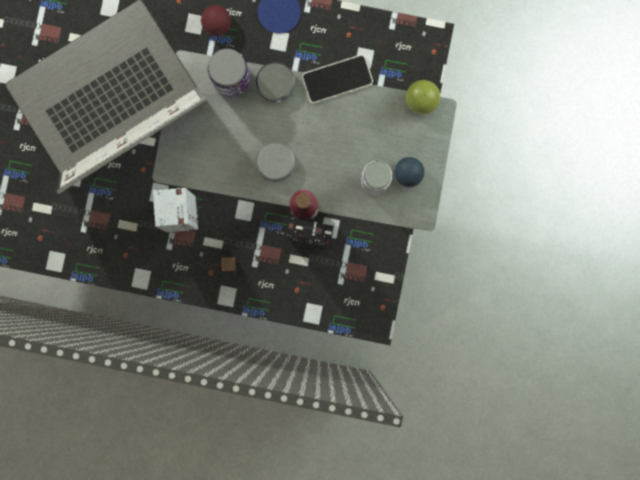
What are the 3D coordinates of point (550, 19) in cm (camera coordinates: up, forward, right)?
(64.3, 369.1, 67.2)

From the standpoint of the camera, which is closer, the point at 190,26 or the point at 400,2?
the point at 190,26

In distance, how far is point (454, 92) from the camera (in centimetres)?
368.1

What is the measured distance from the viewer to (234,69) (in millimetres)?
2668

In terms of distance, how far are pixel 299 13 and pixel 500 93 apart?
3.431 ft

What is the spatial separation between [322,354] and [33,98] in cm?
124.4

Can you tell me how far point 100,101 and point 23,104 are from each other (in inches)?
6.68

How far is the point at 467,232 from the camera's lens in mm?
3660

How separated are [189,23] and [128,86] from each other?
0.20 m

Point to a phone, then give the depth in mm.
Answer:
(337, 79), 2794 mm

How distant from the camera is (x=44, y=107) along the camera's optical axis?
2.79 metres

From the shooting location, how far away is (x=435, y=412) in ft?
11.92

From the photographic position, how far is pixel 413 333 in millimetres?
3646

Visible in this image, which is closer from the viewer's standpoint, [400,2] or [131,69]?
[131,69]

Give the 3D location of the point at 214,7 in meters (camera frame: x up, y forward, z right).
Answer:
(0.506, 2.754, -0.229)

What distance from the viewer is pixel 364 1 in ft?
12.12

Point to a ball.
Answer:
[409,172]

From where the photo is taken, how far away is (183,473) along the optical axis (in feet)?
11.90

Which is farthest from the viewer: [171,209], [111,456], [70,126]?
[111,456]
